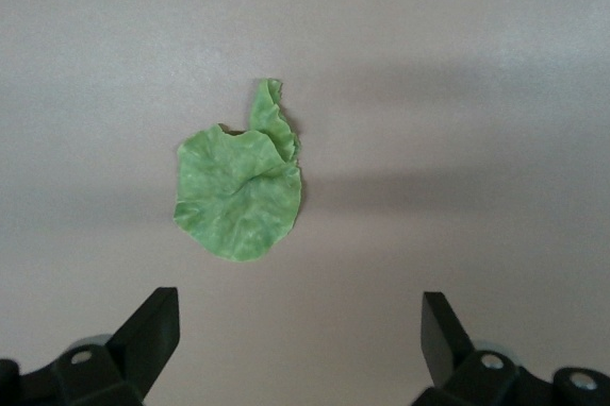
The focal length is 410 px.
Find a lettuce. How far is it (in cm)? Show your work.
Location: (238, 193)
Opposite edges: (178, 166), (299, 172)
Span in pixels = √((299 - 178)² + (172 - 166)²) = 121 px
Real span ≈ 9.8 cm
Distance from the camera = focal length · real span / span in pixels = 410 · 9.8 / 121 = 33.2 cm
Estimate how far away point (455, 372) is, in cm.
10.2
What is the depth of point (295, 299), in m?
0.360
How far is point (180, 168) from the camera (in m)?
0.333
